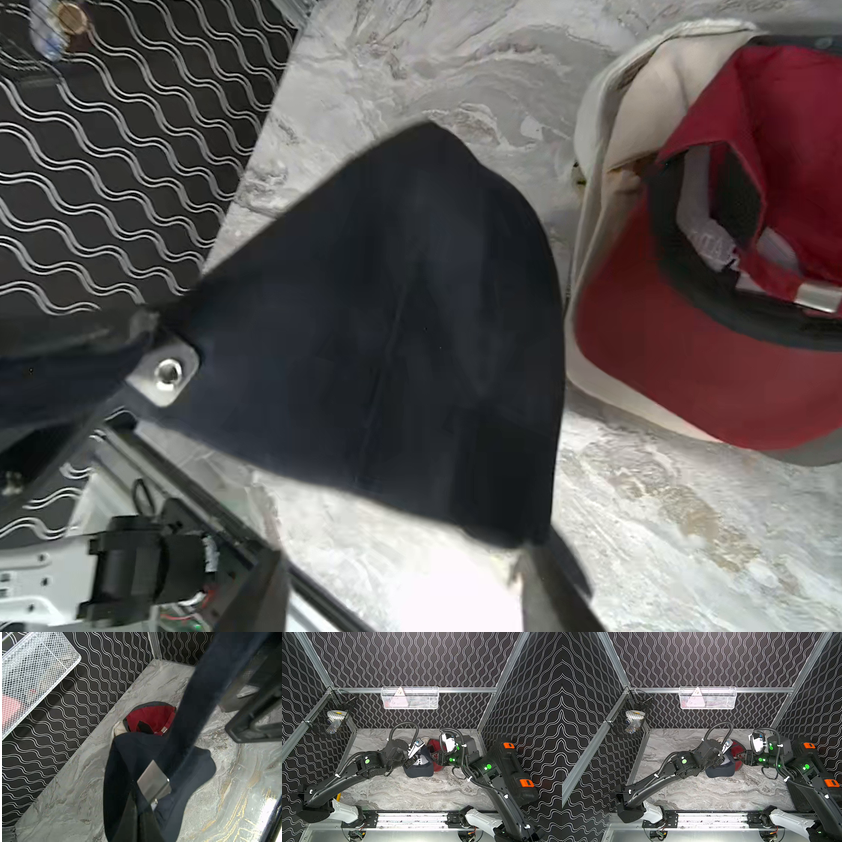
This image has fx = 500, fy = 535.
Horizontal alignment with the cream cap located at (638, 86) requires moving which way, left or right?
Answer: right
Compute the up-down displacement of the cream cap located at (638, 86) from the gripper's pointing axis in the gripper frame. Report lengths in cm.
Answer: up 5.1
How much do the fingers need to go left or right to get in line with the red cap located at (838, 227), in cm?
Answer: right 26.9
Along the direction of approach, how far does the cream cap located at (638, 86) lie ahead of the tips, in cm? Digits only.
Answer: 30.9
